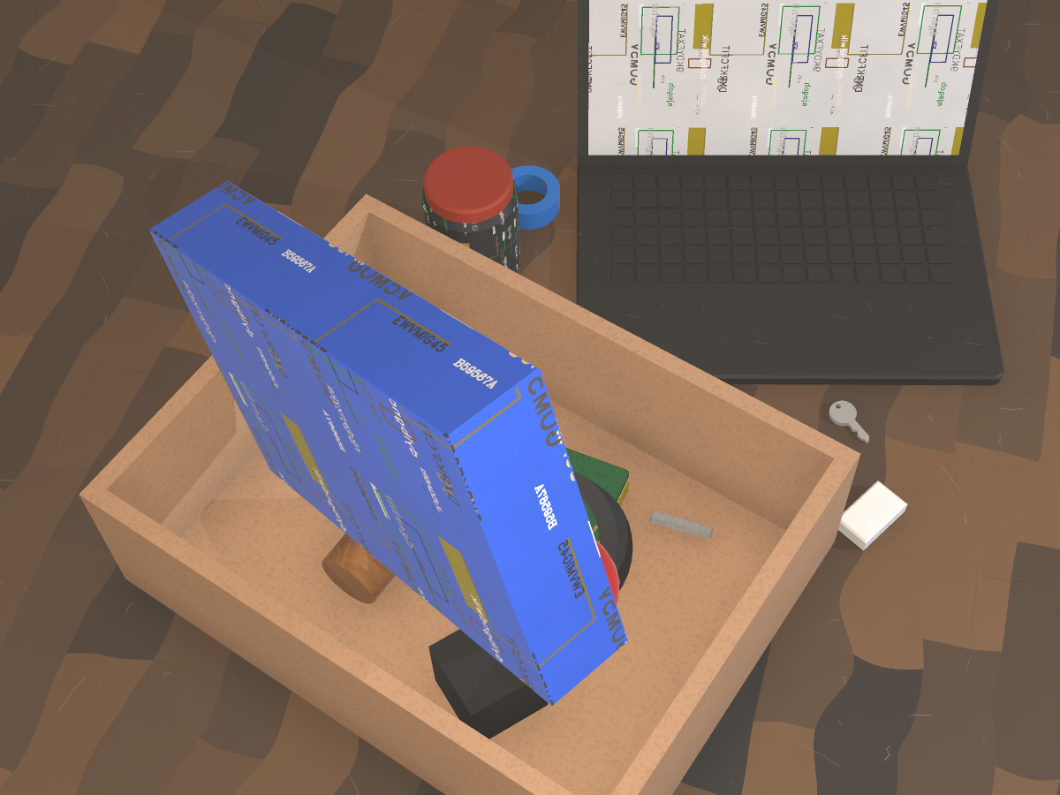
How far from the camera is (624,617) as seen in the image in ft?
3.414

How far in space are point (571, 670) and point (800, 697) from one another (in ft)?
0.831

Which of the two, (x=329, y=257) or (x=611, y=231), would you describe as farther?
(x=611, y=231)

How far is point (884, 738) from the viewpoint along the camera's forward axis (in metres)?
0.992

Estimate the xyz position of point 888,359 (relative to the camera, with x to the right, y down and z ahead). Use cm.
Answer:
(26.9, -2.8, 114.1)

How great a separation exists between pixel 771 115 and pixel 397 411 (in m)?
0.607

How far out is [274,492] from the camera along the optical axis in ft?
3.616

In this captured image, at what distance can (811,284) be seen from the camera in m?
1.181

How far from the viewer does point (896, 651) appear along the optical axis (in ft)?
3.362

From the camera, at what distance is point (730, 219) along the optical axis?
48.01 inches

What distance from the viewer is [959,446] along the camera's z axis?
3.647 ft

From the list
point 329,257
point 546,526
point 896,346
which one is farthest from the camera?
point 896,346

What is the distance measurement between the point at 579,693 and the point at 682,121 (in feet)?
1.578

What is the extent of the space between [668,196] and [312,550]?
0.412m

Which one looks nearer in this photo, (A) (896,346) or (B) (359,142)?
(A) (896,346)

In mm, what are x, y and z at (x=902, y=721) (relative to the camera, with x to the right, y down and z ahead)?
(244, 213, 998)

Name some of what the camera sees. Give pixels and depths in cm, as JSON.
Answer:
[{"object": "laptop", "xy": [787, 186], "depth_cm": 123.5}]

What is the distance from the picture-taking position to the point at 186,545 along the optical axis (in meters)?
0.948
